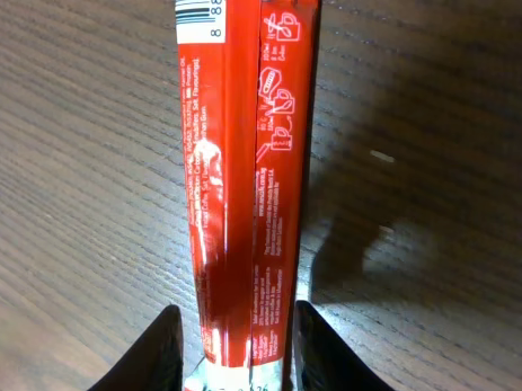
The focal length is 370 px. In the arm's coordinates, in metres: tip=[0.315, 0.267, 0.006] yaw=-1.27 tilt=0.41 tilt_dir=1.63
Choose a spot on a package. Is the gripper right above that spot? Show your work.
Package: at (246, 38)
Going straight down, the gripper lands at: (230, 335)
Gap right in the image ≈ 0.003 m
Gap up in the image ≈ 0.070 m
Image right, in the arm's axes = (cos(yaw), sin(yaw)) = (cos(-1.27), sin(-1.27)) = (0.296, -0.955)
Image up, in the arm's axes = (-sin(yaw), cos(yaw)) = (0.955, 0.296)
Move = gap right × image right + gap up × image up = 0.003 × (0.296, -0.955) + 0.070 × (0.955, 0.296) = (0.068, 0.018) m
New position = tip + move = (0.315, 0.267) + (0.068, 0.018) = (0.383, 0.285) m
Length of the move = √(0.068² + 0.018²) = 0.070 m
Lined up (within 0.02 m)? 0.070 ≥ 0.02, so no
